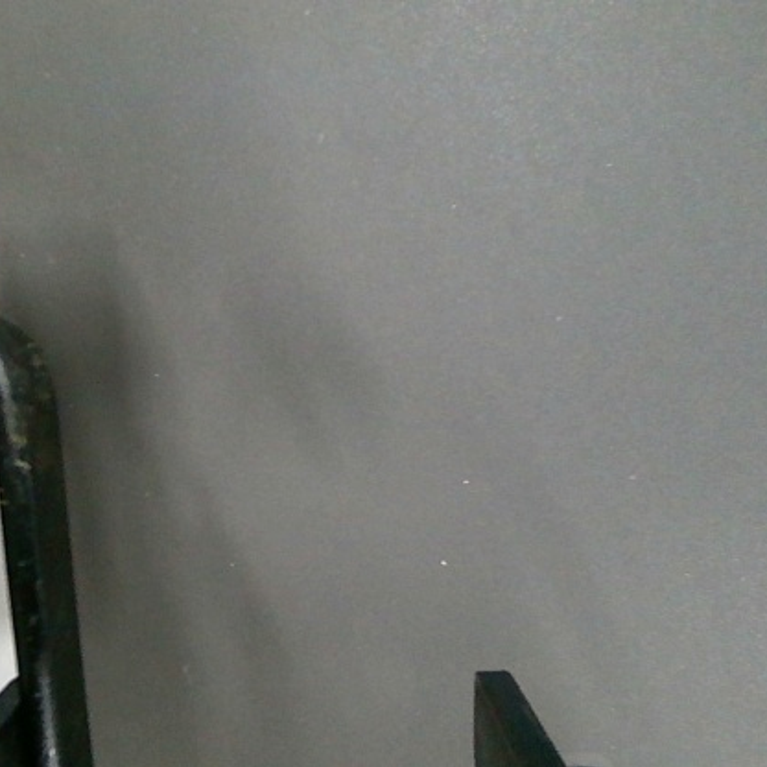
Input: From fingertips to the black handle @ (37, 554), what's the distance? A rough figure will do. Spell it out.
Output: Seven centimetres
